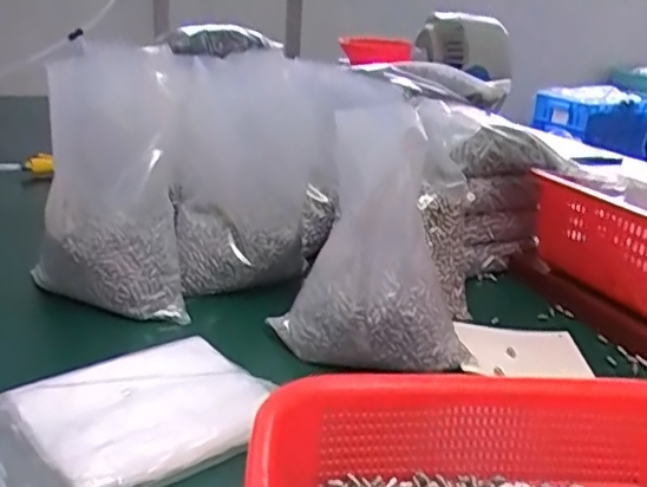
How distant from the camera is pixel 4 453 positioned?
0.417 metres

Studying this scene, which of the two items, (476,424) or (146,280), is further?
(146,280)

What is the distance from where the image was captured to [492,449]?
0.418 metres

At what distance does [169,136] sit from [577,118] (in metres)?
2.137

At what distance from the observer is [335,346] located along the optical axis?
531mm

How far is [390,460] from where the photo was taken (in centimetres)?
41.6

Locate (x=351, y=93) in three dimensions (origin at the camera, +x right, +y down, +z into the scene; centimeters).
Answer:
(3.1, -16.8, 75.6)

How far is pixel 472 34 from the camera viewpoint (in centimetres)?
107.7

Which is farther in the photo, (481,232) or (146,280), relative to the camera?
(481,232)

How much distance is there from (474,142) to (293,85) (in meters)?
0.200

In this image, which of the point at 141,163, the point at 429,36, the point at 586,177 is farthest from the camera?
the point at 429,36

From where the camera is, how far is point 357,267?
19.62 inches

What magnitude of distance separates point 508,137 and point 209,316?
0.356 m

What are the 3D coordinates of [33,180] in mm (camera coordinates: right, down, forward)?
(-464, -101, 1077)

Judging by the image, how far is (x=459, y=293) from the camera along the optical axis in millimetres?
636

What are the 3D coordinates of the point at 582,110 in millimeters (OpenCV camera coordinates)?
(922, -473, 2394)

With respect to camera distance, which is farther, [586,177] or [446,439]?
[586,177]

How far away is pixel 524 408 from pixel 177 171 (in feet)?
1.216

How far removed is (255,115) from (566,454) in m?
0.429

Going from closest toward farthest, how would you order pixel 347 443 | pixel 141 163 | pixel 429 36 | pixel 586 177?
pixel 347 443 < pixel 141 163 < pixel 586 177 < pixel 429 36

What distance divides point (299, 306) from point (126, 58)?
0.311m

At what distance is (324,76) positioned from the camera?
0.729m

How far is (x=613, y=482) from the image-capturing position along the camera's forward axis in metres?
0.425
